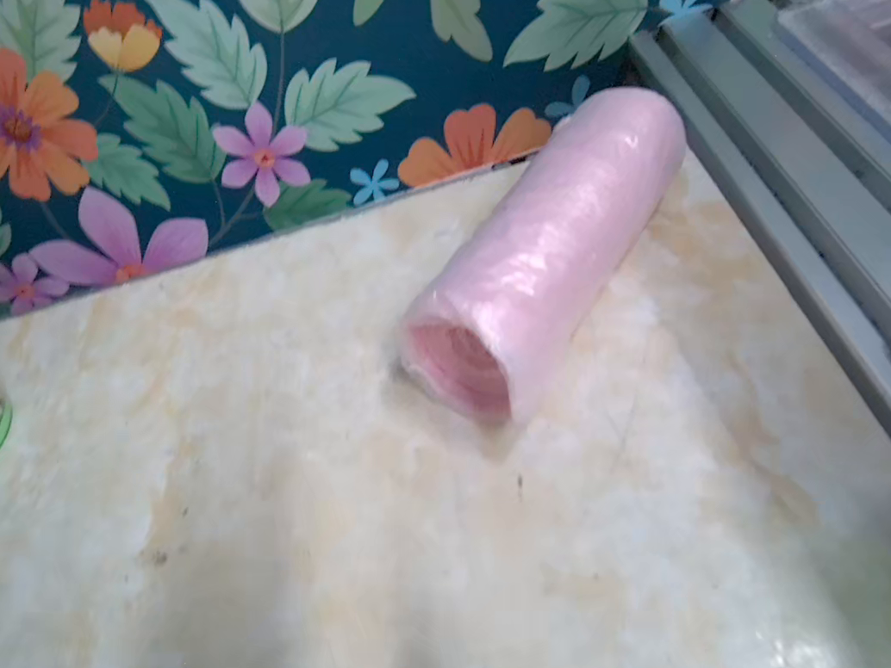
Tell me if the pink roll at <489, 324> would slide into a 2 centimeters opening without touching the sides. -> No
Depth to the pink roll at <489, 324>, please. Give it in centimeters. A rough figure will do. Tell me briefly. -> From the viewpoint of this photo, the pink roll at <489, 324> is 19 centimeters away.
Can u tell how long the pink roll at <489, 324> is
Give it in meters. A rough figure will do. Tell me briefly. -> Measured along its longest side, the pink roll at <489, 324> is about 0.15 meters.
